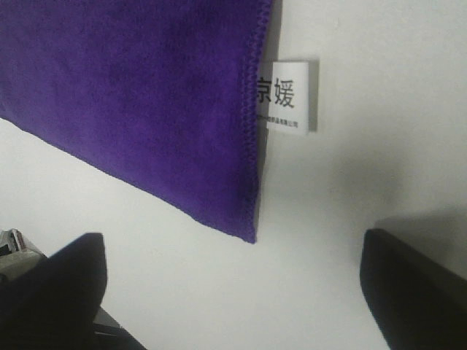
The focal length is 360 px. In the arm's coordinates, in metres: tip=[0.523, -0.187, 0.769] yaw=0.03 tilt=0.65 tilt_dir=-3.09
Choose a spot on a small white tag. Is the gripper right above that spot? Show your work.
Small white tag: at (286, 95)
Where the gripper would land: (276, 221)
Offset right in the image ≈ 0.001 m
Offset up in the image ≈ 0.050 m
Image right, in the arm's axes = (cos(yaw), sin(yaw)) = (cos(0.03), sin(0.03)) = (1.000, 0.030)
Image up, in the arm's axes = (-sin(yaw), cos(yaw)) = (-0.030, 1.000)
Move = offset right × image right + offset up × image up = 0.001 × (1.000, 0.030) + 0.050 × (-0.030, 1.000) = (-0.001, 0.050) m
New position = tip + move = (0.523, -0.187) + (-0.001, 0.050) = (0.522, -0.137) m
Length of the move = √((-0.001)² + 0.050²) = 0.050 m
Lined up (within 0.02 m)? 0.050 ≥ 0.02, so no
